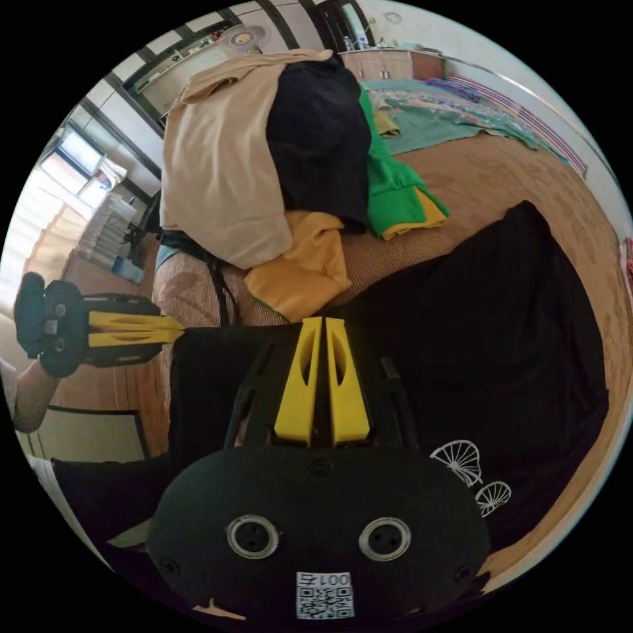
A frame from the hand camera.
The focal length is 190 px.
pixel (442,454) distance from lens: 21.5 cm.
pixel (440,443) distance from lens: 22.1 cm.
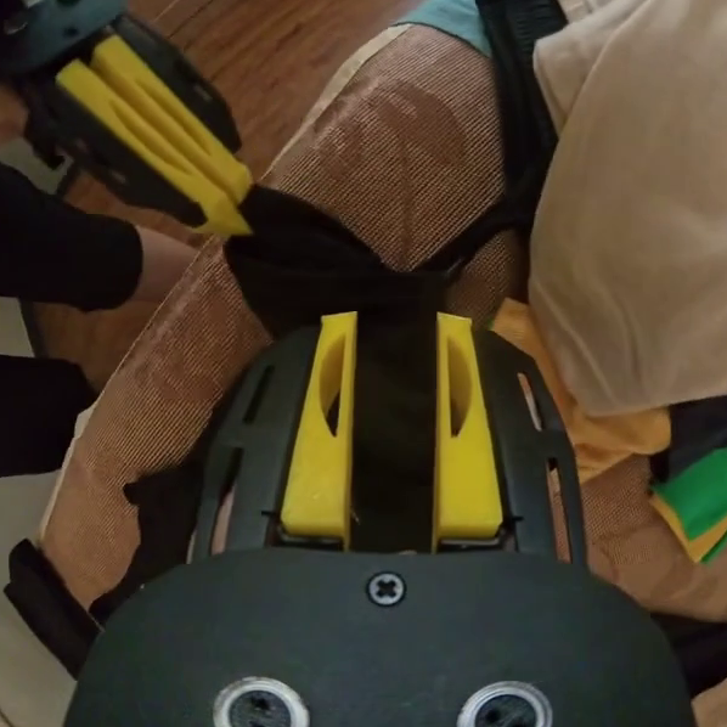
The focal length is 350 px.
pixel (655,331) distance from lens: 17.7 cm.
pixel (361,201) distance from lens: 34.9 cm.
